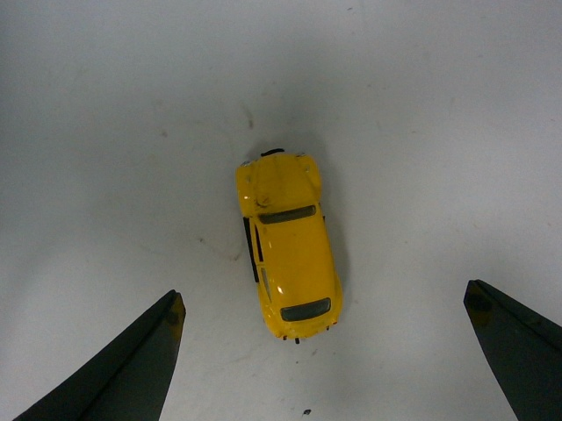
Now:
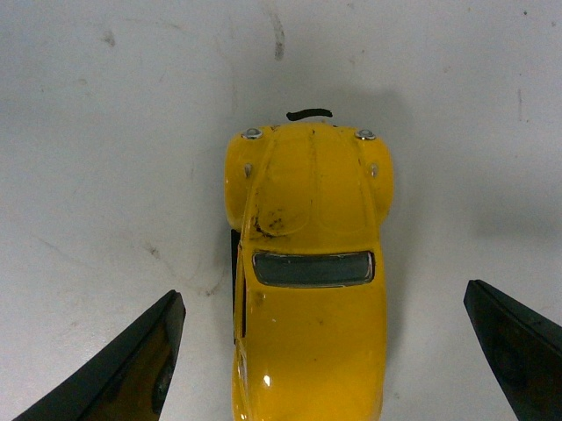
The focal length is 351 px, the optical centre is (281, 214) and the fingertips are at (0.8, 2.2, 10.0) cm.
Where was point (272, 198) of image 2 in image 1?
[262, 189]
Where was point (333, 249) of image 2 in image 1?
[295, 207]
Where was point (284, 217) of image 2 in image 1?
[269, 197]
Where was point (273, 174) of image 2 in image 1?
[261, 178]
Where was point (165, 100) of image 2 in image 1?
[197, 158]
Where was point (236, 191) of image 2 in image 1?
[243, 191]
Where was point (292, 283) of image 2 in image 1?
[279, 221]
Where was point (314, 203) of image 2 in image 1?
[282, 188]
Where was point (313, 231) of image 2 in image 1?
[284, 200]
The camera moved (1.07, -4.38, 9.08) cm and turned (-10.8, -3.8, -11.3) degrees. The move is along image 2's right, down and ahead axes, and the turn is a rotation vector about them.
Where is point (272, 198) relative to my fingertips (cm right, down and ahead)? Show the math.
Match in image 1: (262, 189)
Lens distortion: small
With the camera's turn undone = (262, 189) rotated by (10.8, 3.8, 11.3) degrees = (297, 120)
Disparity in y = 120 - 198 = -78 px
Pixels from centre = 120 - 214 = -94 px
Depth = (focal length * move down - pixels from centre * move ahead) / disparity = (351 * (-4.38) - (-94) * 9.08) / (-78) = (-1537.38 - (-853.52)) / (-78) = -683.86 / (-78) = 8.8 cm
Right of the camera = (x - centre x) * depth / focal length = (272 - 281) * 8.8 / 351 = -0.2 cm
Down from the camera = (y - centre y) * depth / focal length = (198 - 214) * 8.8 / 351 = -0.4 cm
From the fingertips = (right, down, depth) - fingertips = (-0.2, -0.4, 8.8) - (0.8, 2.2, 10.0) = (-1.0, -2.6, -1.2) cm
Between the fingers? no
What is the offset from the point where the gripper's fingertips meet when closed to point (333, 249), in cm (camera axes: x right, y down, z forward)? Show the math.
Match in image 1: (295, 207)
Lens distortion: small
With the camera's turn undone = (295, 207) rotated by (10.8, 3.8, 11.3) degrees = (327, 145)
Disparity in y = 145 - 249 = -104 px
Pixels from centre = 145 - 214 = -69 px
Depth = (focal length * move down - pixels from centre * move ahead) / disparity = (351 * (-4.38) - (-69) * 9.08) / (-104) = (-1537.38 - (-626.52)) / (-104) = -910.86 / (-104) = 8.8 cm
Right of the camera = (x - centre x) * depth / focal length = (333 - 281) * 8.8 / 351 = 1.3 cm
Down from the camera = (y - centre y) * depth / focal length = (249 - 214) * 8.8 / 351 = 0.9 cm
From the fingertips = (right, down, depth) - fingertips = (1.3, 0.9, 8.8) - (0.8, 2.2, 10.0) = (0.5, -1.3, -1.2) cm
Between the fingers? no
